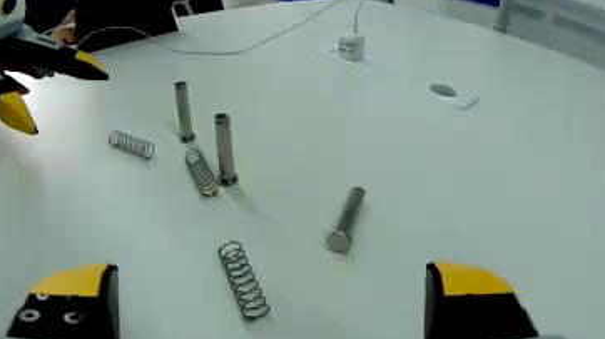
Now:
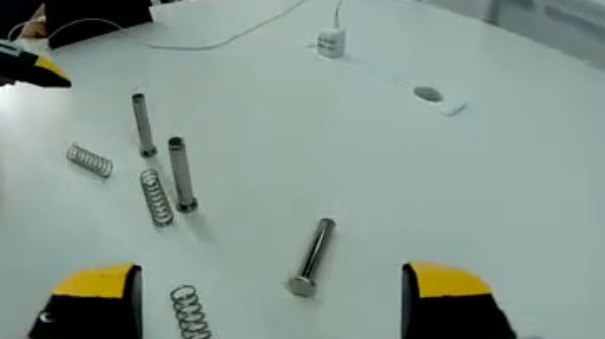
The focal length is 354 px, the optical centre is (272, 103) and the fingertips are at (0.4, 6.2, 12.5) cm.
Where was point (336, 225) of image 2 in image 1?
[365, 194]
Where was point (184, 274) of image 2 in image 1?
[229, 237]
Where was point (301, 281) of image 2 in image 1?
[339, 235]
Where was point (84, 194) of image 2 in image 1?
[127, 173]
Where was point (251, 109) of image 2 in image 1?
[280, 103]
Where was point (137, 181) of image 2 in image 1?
[181, 160]
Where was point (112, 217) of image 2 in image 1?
[156, 193]
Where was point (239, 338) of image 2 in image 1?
[282, 290]
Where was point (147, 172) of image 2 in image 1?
[191, 152]
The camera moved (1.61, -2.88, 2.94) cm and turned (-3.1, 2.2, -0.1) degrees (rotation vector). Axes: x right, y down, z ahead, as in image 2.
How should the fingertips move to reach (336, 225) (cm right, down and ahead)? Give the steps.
In image 1: (365, 194)
Lens distortion: small
With the camera's turn undone = (365, 194) rotated by (3.1, -2.2, 0.1) degrees = (349, 173)
Shift in y = 173 - 225 = -52 px
Pixels from centre = 173 - 103 = 70 px
Depth = (focal length · move down - pixels from centre · move ahead) / shift = (354 · (-2.88) - 70 · 2.94) / (-52) = (-1019.52 - 205.8) / (-52) = -1225.32 / (-52) = 23.6 cm
Right of the camera ≈ 4.5 cm
Down from the camera ≈ 8.6 cm
From the fingertips = (right, down, depth) - fingertips = (4.5, 8.6, 23.6) - (0.4, 6.2, 12.5) = (4.1, 2.4, 11.1) cm
Between the fingers? no
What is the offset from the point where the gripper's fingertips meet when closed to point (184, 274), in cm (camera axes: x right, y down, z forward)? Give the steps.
In image 1: (229, 237)
Lens distortion: too large to triangulate
Depth by eye ≈ 19.4 cm
Right of the camera ≈ -5.4 cm
Down from the camera ≈ 10.5 cm
From the fingertips = (right, down, depth) - fingertips = (-5.4, 10.5, 19.4) - (0.4, 6.2, 12.5) = (-5.8, 4.3, 6.9) cm
Between the fingers? no
